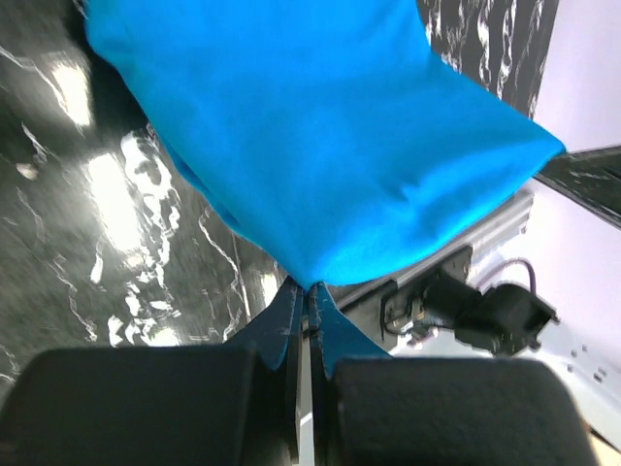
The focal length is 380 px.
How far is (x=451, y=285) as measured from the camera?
50.5 centimetres

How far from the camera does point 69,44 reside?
195 mm

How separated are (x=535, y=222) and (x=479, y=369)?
2.607 ft

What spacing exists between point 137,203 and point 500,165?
8.91 inches

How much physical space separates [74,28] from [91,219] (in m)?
0.106

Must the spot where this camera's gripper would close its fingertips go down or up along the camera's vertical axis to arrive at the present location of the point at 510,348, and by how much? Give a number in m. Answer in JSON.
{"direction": "down", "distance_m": 0.105}

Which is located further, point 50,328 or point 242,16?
point 50,328

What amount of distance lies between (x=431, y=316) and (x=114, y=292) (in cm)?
40.5

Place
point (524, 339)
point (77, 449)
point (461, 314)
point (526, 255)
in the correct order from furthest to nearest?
point (526, 255) > point (461, 314) > point (524, 339) > point (77, 449)

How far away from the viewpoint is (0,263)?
0.691 feet

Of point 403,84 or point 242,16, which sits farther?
point 403,84

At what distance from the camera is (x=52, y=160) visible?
0.209 m

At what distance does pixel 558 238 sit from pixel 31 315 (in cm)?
77.6

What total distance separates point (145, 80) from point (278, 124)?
0.072 m

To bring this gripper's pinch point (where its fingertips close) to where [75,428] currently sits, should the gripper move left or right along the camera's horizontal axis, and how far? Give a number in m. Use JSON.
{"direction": "left", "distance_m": 0.017}

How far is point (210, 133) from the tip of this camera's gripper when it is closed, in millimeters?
91

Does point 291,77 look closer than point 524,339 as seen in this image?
Yes

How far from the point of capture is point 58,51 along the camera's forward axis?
194 millimetres

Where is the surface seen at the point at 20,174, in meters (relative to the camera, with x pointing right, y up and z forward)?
(-0.157, 0.034, 0.202)

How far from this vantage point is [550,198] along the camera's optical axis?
0.673m

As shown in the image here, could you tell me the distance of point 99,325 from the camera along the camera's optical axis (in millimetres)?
260

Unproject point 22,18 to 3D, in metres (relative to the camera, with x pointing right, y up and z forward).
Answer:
(-0.140, 0.105, 0.181)

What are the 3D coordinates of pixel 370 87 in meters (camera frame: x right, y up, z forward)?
(0.037, 0.095, 0.242)

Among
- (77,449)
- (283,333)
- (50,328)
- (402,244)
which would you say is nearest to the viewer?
(77,449)

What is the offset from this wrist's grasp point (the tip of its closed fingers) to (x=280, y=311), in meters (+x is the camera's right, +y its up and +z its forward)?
(-0.007, -0.001, -0.044)

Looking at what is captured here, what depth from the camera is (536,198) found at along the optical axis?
2.277 feet

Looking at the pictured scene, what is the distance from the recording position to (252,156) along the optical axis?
0.600 ft
